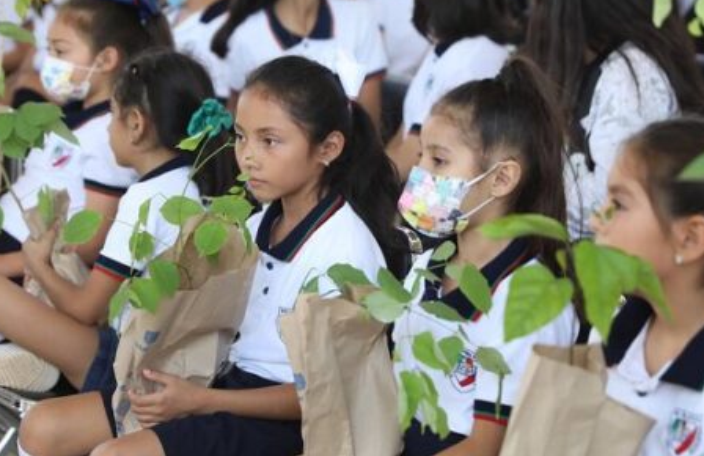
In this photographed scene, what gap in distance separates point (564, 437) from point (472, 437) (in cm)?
38

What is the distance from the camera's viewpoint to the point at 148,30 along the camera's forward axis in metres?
3.76

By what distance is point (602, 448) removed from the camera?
2.05 metres

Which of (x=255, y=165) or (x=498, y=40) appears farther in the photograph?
(x=498, y=40)

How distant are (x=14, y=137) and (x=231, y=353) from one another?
57cm

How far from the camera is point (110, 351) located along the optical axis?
3.07 meters

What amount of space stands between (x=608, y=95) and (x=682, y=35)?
0.27 meters

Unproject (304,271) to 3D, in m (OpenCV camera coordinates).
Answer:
(-0.08, 0.08, 2.86)

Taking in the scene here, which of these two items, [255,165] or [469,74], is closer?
[255,165]

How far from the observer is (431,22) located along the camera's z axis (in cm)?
411

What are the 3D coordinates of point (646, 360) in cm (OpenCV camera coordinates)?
(40, 18, 225)

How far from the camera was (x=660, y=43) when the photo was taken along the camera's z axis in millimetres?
3493

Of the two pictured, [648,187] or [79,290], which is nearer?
[648,187]

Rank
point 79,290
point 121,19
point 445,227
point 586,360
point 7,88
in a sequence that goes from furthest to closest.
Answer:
1. point 7,88
2. point 121,19
3. point 79,290
4. point 445,227
5. point 586,360

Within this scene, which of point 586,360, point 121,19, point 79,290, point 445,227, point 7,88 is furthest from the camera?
point 7,88

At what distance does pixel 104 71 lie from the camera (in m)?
3.65

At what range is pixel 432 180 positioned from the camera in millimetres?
2584

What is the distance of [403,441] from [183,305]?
1.49 ft

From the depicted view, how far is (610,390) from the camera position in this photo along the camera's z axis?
2.27 metres

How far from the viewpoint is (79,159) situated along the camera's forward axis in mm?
3576

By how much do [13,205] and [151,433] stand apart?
1.13 meters

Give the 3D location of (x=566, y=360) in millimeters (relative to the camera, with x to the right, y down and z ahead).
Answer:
(271, 168, 2070)

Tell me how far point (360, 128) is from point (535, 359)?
1.07 meters
